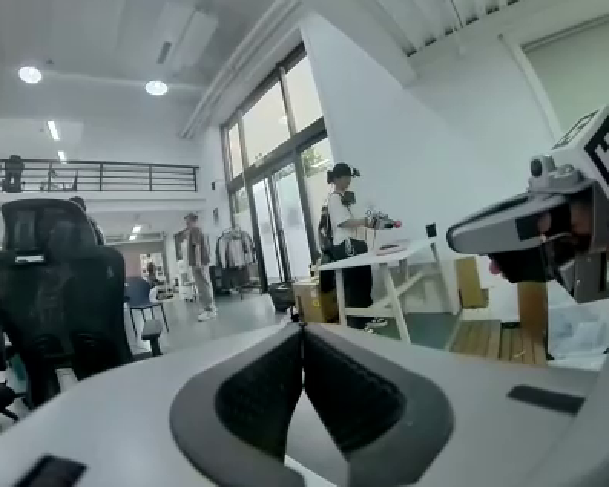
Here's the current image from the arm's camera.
foreground pick, the surface at (158,201) vs the surface at (157,83): the surface at (157,83)
which farther the surface at (143,166) vs the surface at (224,313): the surface at (143,166)
nearer to lens (the surface at (298,230) / the surface at (149,248)): the surface at (298,230)
